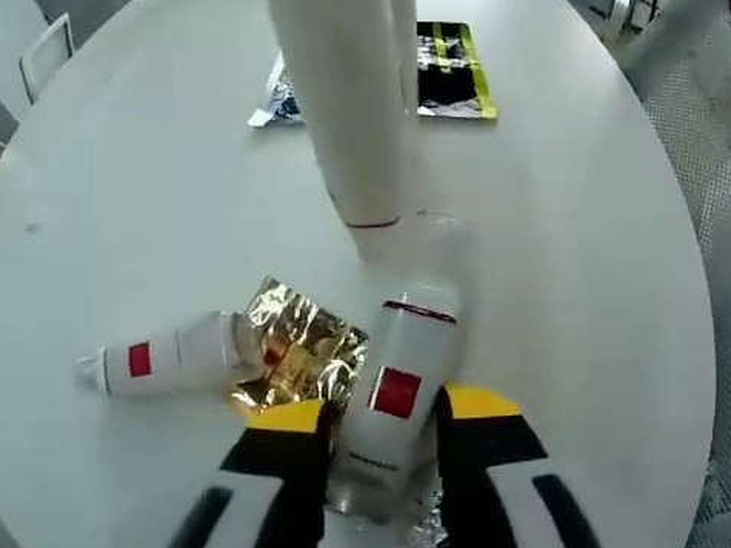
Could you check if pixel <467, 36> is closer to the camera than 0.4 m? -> Yes
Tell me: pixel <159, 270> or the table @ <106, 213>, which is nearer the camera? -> That's pixel <159, 270>.
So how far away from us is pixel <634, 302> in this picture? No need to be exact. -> That's 0.12 m.
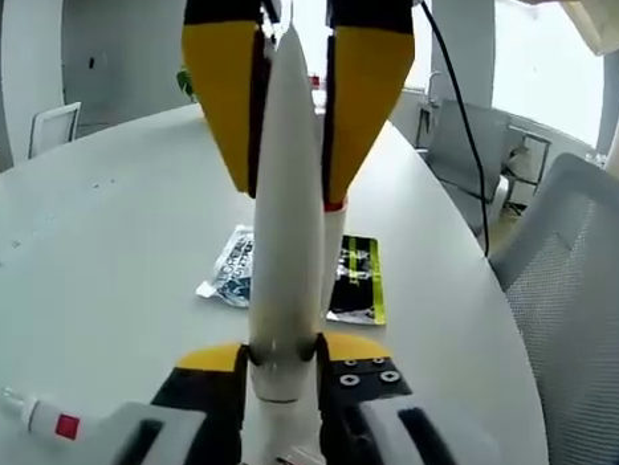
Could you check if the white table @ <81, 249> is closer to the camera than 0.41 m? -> Yes
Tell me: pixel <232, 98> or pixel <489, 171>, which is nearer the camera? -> That's pixel <232, 98>.
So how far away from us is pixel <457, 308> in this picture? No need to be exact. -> That's 0.23 m.
